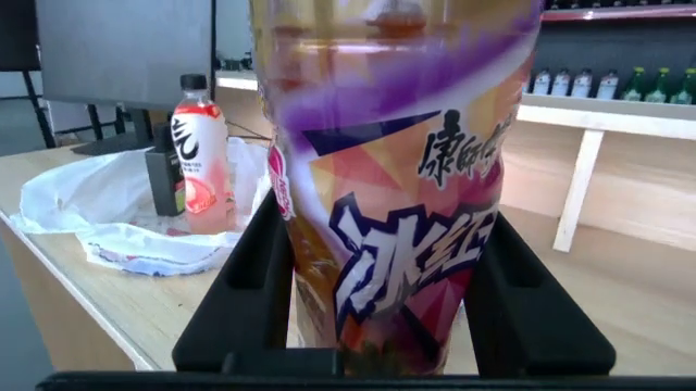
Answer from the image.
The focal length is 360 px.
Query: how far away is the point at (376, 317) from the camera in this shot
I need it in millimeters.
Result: approximately 86 mm
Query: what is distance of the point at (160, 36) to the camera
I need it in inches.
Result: approximately 30.5 in
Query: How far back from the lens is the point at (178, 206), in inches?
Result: approximately 20.7 in
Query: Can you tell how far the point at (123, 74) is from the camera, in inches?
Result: approximately 32.5 in
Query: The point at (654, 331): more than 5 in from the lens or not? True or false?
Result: true
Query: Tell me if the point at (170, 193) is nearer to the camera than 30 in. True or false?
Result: true
